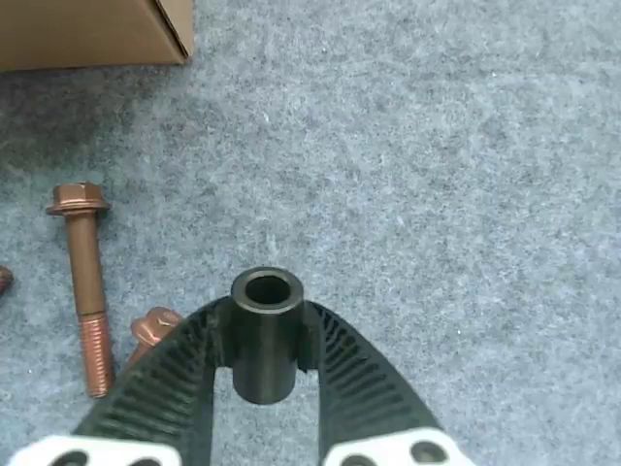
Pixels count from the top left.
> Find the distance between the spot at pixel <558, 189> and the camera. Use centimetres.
15.9
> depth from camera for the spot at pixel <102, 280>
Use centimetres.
15.6
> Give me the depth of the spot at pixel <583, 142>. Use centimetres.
16.0
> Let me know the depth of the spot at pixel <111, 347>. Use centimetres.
15.8
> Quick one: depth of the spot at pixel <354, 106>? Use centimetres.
16.2
